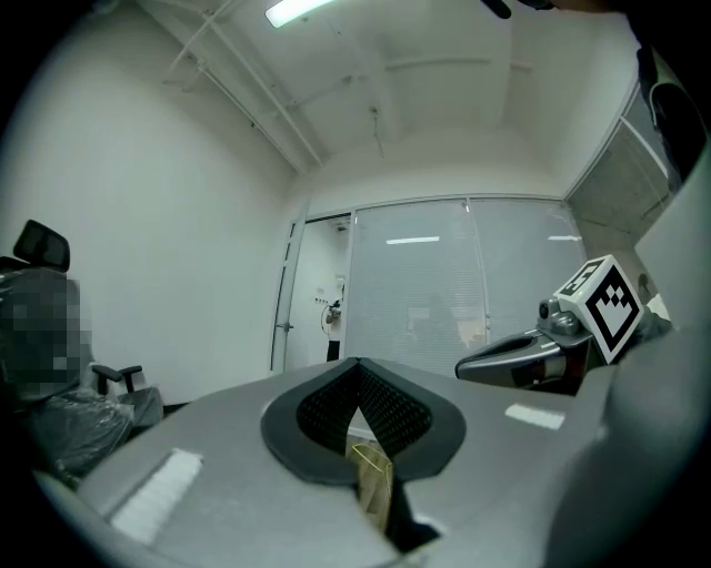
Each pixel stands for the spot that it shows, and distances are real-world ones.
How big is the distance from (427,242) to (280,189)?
2112mm

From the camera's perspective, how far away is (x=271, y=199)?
6.538 ft

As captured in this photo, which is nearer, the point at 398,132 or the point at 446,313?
the point at 446,313

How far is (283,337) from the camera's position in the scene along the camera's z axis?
109.4 cm

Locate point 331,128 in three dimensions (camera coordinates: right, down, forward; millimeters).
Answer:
(-335, -2086, 1786)

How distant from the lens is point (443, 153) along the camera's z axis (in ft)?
5.098

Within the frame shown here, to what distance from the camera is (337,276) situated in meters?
1.721

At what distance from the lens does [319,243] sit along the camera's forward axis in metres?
1.902

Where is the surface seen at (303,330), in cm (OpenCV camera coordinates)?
(-55.5, 51.1, 169.4)

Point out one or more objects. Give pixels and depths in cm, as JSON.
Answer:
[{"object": "open doorway", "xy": [317, 294], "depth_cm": 174.6}]

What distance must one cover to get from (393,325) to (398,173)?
1647mm

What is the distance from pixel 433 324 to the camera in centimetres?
123.1

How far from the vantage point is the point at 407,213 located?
1.544 m

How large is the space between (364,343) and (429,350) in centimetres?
53.1

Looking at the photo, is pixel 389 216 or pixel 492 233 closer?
pixel 492 233

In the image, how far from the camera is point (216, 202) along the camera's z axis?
129.0 cm

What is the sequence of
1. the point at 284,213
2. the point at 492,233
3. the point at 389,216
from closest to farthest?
the point at 492,233
the point at 389,216
the point at 284,213

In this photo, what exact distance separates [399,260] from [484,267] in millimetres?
732
